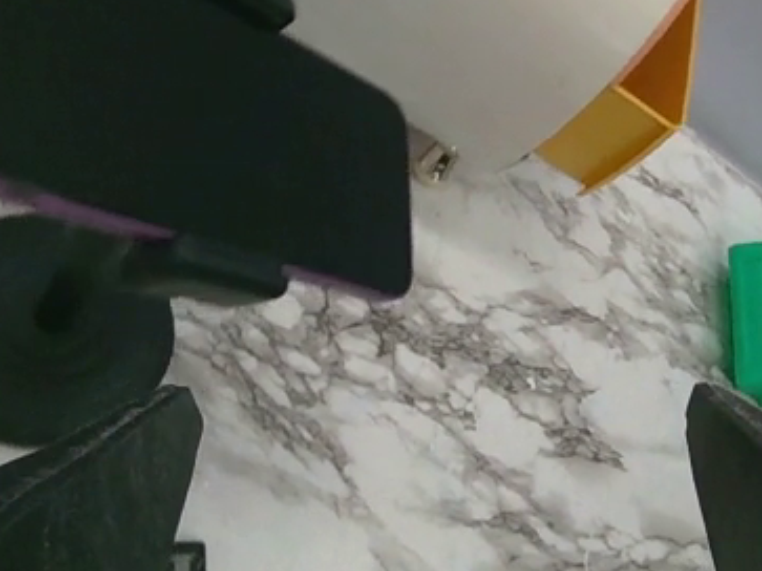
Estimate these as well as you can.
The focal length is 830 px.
**Suppose someone nudged the dark phone located at (137, 101) closer to the gripper. In the camera's view, would it shift right or left?
A) left B) right**
B

**If the gripper was sweeping rightward in the camera view to line up with the dark phone located at (137, 101) and stopped now, which describes its error, stopped short or overshot?
A) stopped short B) overshot**
B

